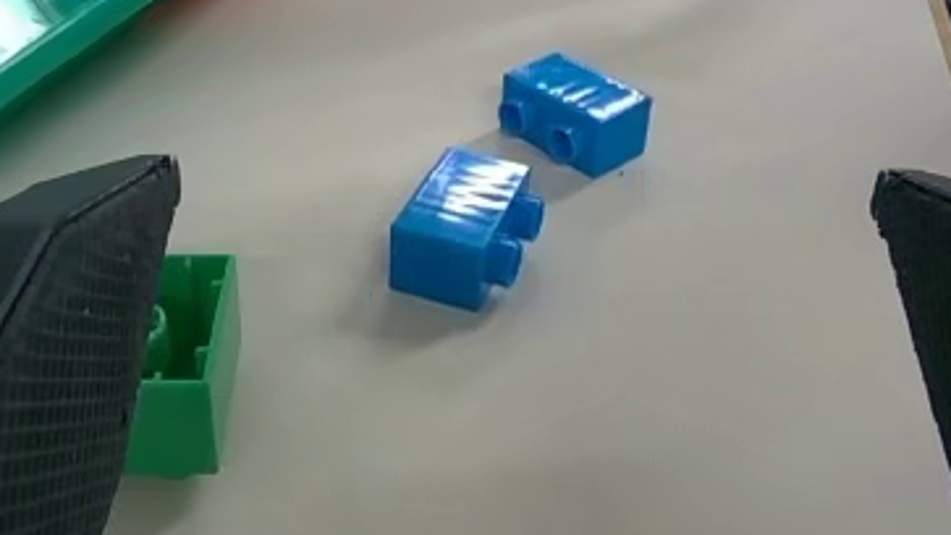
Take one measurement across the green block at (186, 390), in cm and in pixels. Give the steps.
Actual size ≈ 3.5 cm
Endpoints: (170, 478), (210, 259)
Apparent size = √((210 − 170)² + (478 − 259)²) = 223 px
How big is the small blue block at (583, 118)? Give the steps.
Actual size ≈ 3.8 cm
Endpoints: (503, 81), (643, 147)
Apparent size = √((643 − 503)² + (147 − 81)²) = 155 px
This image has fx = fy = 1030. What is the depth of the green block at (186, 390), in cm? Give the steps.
Distance = focal length × actual size / apparent size = 1030 × 3.5 / 223 = 16.2 cm
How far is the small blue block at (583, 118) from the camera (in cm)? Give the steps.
Distance = focal length × actual size / apparent size = 1030 × 3.8 / 155 = 25.3 cm
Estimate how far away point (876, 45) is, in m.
0.307
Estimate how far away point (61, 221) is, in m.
0.076
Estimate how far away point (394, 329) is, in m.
0.192
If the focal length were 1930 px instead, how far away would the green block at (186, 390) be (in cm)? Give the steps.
Distance = focal length × actual size / apparent size = 1930 × 3.5 / 223 = 30.3 cm
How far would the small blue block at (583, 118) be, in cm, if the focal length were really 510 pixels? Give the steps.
Distance = focal length × actual size / apparent size = 510 × 3.8 / 155 = 12.5 cm
